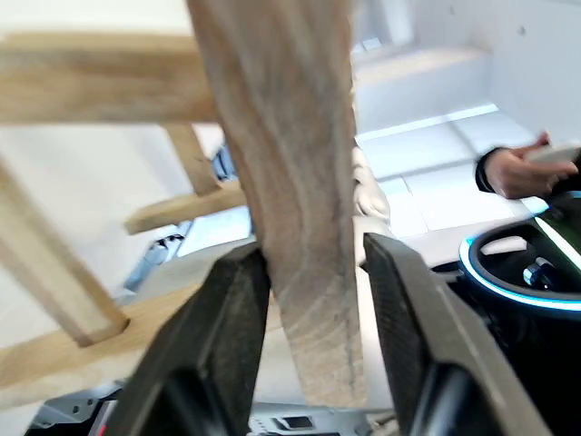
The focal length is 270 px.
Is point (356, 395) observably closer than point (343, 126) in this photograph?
No

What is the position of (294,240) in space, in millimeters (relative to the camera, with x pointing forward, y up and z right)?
(79, -2, -2)

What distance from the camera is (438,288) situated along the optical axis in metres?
0.06

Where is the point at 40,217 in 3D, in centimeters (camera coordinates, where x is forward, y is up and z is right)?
(11.7, 0.7, -11.2)

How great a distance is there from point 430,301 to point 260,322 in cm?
4.7

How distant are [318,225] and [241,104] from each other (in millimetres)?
36

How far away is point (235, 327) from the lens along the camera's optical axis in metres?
0.07

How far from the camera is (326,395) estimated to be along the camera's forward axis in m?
0.12

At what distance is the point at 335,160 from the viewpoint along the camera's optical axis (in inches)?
2.66

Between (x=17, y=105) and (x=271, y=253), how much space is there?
0.323 feet

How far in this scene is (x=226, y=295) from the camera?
2.47 inches

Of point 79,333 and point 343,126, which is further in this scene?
point 79,333

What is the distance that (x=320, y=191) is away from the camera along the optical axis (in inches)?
2.81

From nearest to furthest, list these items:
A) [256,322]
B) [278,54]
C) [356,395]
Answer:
[278,54], [256,322], [356,395]

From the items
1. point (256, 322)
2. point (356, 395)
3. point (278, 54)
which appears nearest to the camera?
point (278, 54)

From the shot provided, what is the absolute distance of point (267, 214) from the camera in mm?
76

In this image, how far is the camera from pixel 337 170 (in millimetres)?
69

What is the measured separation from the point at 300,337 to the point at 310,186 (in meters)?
0.06

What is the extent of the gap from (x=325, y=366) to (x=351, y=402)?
3.0 cm

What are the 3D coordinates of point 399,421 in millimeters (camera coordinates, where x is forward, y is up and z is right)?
(68, -47, 24)

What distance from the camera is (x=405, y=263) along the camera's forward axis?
6.8 centimetres

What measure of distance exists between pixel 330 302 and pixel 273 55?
0.232ft

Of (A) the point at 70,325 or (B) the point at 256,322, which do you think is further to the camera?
(A) the point at 70,325
